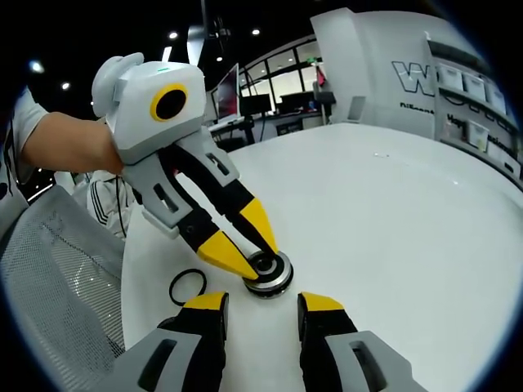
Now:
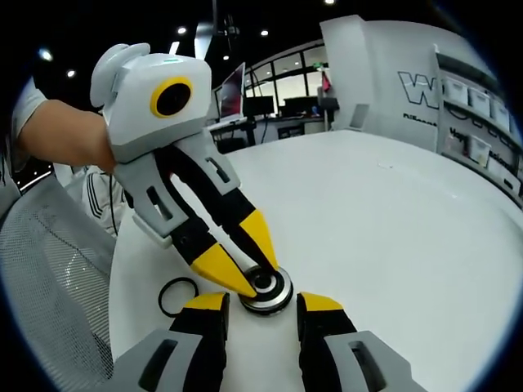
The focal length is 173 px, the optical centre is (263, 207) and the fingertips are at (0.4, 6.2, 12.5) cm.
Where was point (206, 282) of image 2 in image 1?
[211, 269]
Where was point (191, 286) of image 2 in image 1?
[200, 276]
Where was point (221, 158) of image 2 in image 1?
[220, 153]
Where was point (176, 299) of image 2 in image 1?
[186, 289]
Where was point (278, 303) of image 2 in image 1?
[279, 283]
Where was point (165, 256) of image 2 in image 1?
[173, 250]
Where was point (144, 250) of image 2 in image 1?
[153, 247]
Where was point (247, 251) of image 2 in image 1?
[248, 237]
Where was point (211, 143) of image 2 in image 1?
[210, 139]
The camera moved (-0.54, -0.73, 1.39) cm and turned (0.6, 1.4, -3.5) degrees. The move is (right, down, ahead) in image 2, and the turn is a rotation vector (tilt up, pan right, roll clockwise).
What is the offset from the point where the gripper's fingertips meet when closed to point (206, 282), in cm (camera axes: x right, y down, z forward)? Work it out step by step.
In image 1: (211, 269)
Lens distortion: too large to triangulate
Estimated depth ~ 14.8 cm
Right of the camera ~ -5.4 cm
Down from the camera ~ 7.2 cm
From the fingertips = (right, down, depth) - fingertips = (-5.4, 7.2, 14.8) - (0.4, 6.2, 12.5) = (-5.8, 1.0, 2.3) cm
Would closing now pinch that exact spot? no
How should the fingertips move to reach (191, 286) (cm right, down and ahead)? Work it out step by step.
In image 1: (200, 276)
Lens distortion: too large to triangulate
Estimated depth ~ 14.5 cm
Right of the camera ~ -6.9 cm
Down from the camera ~ 7.6 cm
From the fingertips = (right, down, depth) - fingertips = (-6.9, 7.6, 14.5) - (0.4, 6.2, 12.5) = (-7.3, 1.4, 2.0) cm
Would closing now pinch that exact spot? no
